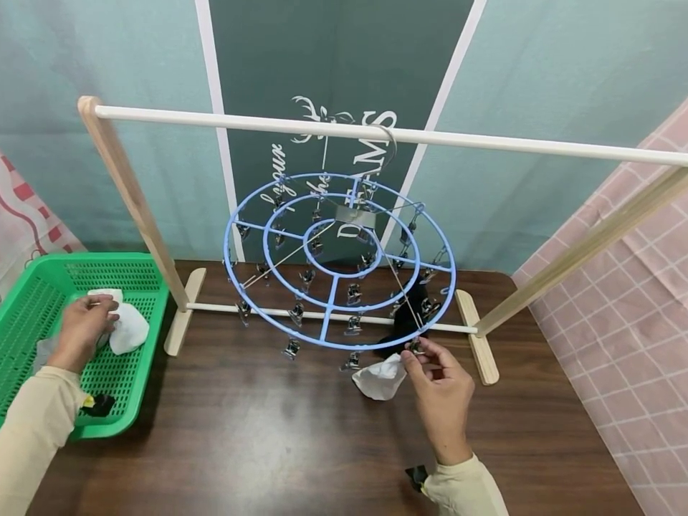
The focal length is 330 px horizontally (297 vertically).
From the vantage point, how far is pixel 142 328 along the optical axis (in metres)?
0.580

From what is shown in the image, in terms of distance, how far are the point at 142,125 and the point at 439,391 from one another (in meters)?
0.562

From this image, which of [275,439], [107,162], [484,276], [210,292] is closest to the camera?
[107,162]

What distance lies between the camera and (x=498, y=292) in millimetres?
800

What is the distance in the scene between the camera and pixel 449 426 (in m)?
0.396

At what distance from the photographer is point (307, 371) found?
0.602 meters

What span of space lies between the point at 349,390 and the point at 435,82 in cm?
56.0

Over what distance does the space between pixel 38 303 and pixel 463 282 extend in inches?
34.36

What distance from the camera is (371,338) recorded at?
2.195ft

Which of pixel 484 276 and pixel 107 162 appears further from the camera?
pixel 484 276

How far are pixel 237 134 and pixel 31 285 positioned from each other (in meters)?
0.478

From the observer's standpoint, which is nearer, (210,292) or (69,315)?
(69,315)

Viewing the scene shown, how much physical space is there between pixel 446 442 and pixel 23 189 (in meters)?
0.750

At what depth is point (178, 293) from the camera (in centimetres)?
57.2

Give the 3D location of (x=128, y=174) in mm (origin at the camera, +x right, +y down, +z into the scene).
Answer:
(-257, -112, 361)

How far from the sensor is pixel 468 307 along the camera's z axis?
75.6 cm

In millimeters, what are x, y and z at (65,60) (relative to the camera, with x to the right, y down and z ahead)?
(-342, -272, 360)

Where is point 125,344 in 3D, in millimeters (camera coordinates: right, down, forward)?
(-397, 175, 549)

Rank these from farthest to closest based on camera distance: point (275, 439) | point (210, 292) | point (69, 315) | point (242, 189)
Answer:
point (210, 292), point (242, 189), point (275, 439), point (69, 315)

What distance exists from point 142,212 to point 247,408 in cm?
38.7

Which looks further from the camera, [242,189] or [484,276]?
[484,276]

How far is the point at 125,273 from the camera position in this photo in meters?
0.634

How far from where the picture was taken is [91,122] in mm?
292
